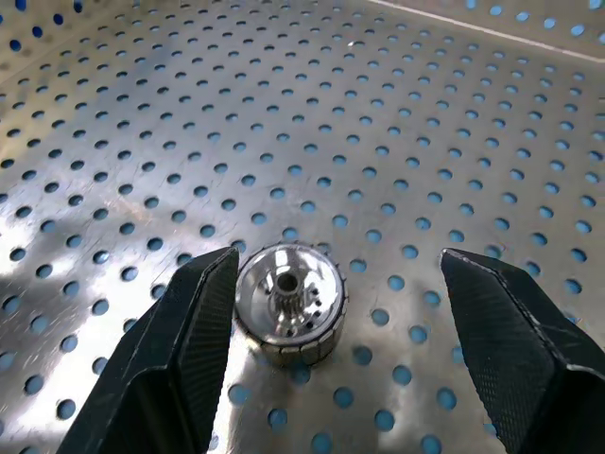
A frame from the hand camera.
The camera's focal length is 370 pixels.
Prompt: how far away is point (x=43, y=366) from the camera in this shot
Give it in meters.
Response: Roughly 0.122 m.

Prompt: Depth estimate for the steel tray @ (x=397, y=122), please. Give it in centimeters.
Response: Around 18.0 cm.

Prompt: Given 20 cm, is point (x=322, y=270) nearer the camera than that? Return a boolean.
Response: True

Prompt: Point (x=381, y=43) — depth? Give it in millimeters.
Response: It's roughly 216 mm from the lens.

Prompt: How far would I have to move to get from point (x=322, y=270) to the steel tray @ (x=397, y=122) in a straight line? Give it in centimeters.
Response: approx 10.2 cm

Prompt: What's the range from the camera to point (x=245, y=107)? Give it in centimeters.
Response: I'd estimate 18.8 cm.

